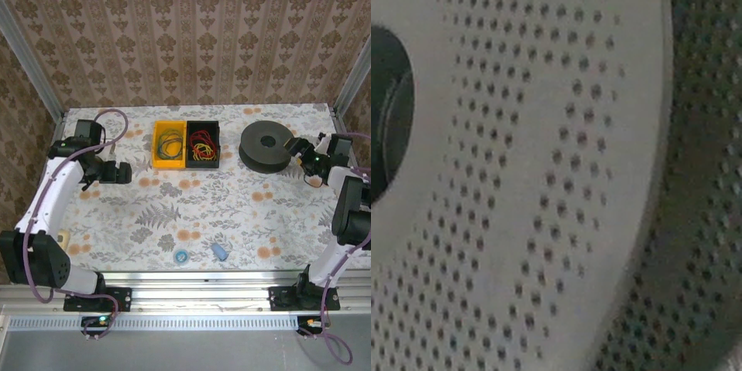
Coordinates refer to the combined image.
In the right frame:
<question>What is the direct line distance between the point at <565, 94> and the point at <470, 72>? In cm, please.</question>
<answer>2.8cm</answer>
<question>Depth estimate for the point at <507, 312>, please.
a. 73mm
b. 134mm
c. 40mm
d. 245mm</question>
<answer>b</answer>
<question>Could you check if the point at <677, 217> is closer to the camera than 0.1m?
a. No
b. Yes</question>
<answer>a</answer>
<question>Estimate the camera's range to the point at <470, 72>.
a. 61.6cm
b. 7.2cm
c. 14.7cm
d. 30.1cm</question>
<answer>c</answer>
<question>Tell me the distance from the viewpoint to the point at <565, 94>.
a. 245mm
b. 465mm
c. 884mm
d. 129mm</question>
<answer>d</answer>
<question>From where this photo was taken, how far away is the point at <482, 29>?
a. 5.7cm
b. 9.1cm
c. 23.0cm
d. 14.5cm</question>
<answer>d</answer>
